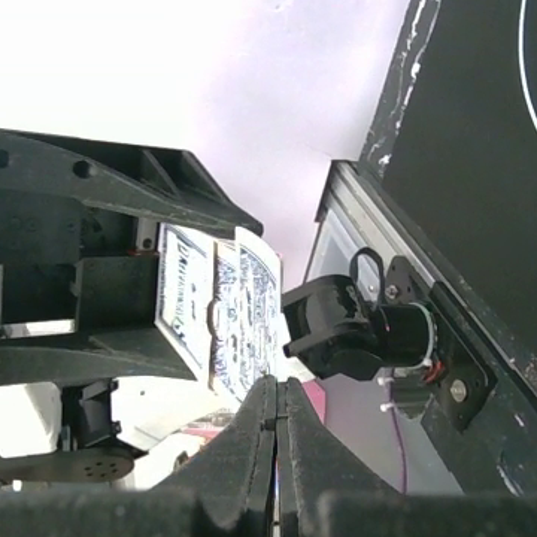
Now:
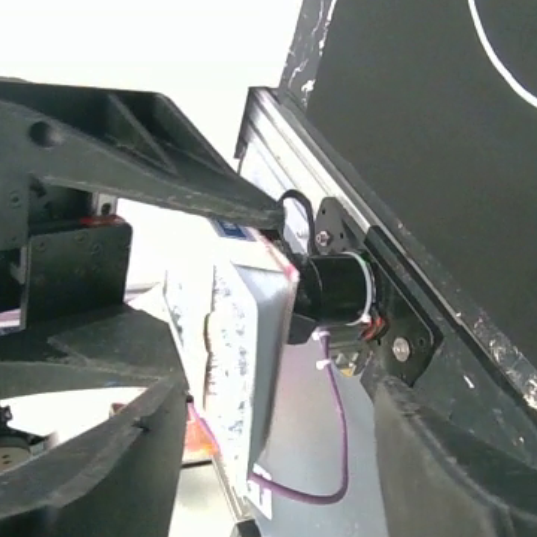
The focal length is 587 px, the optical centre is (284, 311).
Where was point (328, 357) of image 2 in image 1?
[392, 400]
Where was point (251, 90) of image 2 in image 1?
[333, 162]
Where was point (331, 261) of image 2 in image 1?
[398, 310]
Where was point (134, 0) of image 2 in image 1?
[241, 87]
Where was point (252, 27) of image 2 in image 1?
[338, 110]
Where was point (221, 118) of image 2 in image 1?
[306, 187]
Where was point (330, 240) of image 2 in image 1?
[398, 294]
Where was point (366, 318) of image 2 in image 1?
[427, 362]
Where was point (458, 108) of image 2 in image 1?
[513, 179]
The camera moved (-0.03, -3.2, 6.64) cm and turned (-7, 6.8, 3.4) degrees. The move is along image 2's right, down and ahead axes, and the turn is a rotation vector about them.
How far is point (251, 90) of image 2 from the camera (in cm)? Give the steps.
Match in image 1: (333, 162)
Lens distortion: small
With the camera's turn undone = (333, 162) rotated by (7, -6.8, -3.4) degrees = (252, 82)
Parallax in y = 82 − 90 = -8 px, too small to triangulate
Depth by eye ≈ 69.6 cm
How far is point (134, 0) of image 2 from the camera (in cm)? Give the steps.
Match in image 1: (241, 87)
Lens distortion: small
With the camera's turn undone = (241, 87) rotated by (7, -6.8, -3.4) degrees = (149, 1)
Parallax in x = 149 − 134 = 15 px
Pixels from centre = 149 − 284 = -135 px
Depth = (focal length × move right − pixels from centre × move ahead) ÷ parallax = (587 × (-0.03) − (-135) × 6.64) ÷ 15 = (-17.61 − (-896.4)) ÷ 15 = 878.79 ÷ 15 = 58.6 cm
